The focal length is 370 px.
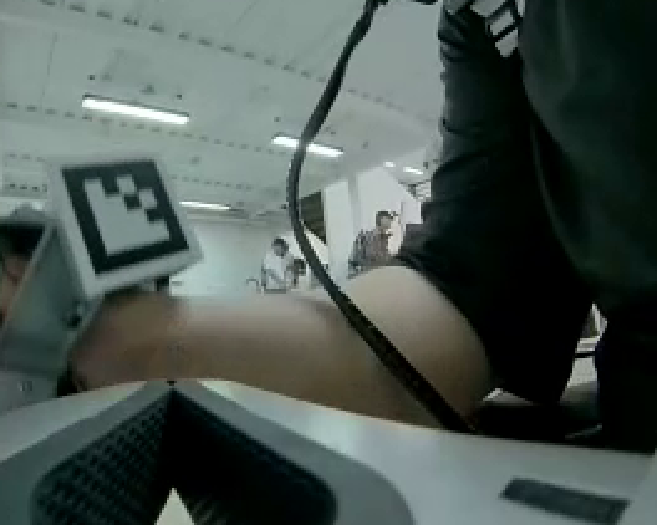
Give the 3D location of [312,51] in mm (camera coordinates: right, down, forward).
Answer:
(-43, -2094, 3500)

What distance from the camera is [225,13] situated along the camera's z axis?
2.682 metres

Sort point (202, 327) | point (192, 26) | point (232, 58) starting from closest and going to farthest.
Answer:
point (202, 327) → point (192, 26) → point (232, 58)

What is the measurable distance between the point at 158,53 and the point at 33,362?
3497mm

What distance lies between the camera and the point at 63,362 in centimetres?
11.9

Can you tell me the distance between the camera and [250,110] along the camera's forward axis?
4.358 meters

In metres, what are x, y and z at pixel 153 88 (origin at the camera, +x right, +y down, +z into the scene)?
(-1.781, -1.886, 3.432)

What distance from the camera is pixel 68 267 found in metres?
0.119

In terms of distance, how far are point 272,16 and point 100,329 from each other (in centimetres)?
349.1

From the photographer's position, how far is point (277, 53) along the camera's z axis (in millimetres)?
3418

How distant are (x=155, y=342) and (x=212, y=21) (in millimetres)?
3434

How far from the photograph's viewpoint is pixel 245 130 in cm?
485.1

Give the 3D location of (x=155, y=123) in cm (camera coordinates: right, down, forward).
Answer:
(-206.2, -174.0, 409.5)

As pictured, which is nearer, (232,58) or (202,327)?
(202,327)

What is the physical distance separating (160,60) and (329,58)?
1759 millimetres

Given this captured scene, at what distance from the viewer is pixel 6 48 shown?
2.151m

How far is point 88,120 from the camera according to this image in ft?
12.225

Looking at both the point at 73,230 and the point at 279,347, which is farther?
the point at 279,347

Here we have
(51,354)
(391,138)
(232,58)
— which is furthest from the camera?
(391,138)

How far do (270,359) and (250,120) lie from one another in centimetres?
487.3

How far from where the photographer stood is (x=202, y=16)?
264.8 centimetres

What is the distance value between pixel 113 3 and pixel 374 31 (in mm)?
2432
